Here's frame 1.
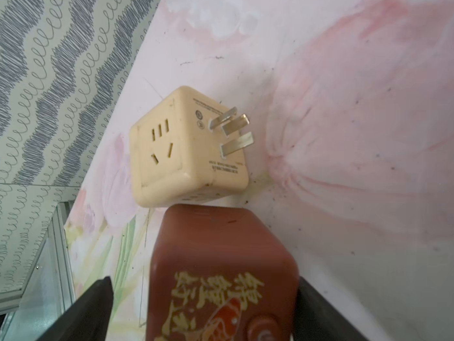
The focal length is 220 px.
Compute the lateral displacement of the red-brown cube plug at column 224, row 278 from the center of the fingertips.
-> Right 0.4 inches.
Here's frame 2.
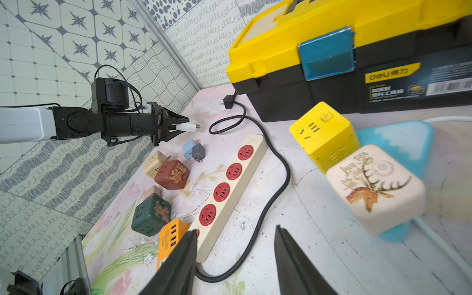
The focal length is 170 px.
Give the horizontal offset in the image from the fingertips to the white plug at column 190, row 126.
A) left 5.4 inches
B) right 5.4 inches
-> A
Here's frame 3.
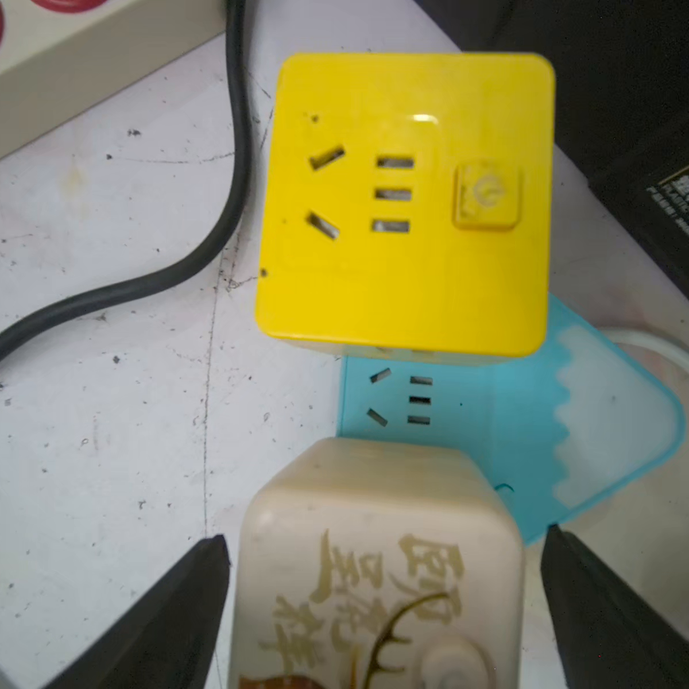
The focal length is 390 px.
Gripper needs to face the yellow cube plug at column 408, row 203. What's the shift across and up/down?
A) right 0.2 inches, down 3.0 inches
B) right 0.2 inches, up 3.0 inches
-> B
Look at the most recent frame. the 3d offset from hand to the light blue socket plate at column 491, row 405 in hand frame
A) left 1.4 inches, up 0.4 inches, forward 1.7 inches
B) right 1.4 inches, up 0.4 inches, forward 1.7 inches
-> B
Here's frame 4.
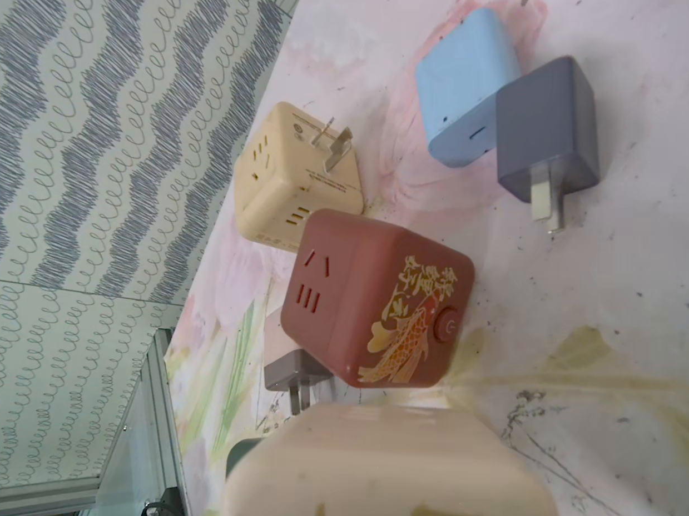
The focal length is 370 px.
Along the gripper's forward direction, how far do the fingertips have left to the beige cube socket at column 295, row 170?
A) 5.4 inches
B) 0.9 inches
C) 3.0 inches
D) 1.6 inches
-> A
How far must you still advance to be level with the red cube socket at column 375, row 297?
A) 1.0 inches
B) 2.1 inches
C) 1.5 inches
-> B
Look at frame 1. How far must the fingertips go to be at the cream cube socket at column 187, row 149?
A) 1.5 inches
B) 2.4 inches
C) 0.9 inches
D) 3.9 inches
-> B
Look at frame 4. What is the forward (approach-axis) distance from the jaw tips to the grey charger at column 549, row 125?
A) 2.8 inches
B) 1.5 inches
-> A
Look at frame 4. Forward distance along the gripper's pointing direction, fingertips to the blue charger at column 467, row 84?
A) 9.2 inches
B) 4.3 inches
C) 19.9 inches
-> B
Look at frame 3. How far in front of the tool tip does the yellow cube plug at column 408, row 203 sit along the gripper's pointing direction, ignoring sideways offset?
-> 0.7 inches.
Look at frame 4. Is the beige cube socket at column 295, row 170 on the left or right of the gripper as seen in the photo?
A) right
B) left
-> B
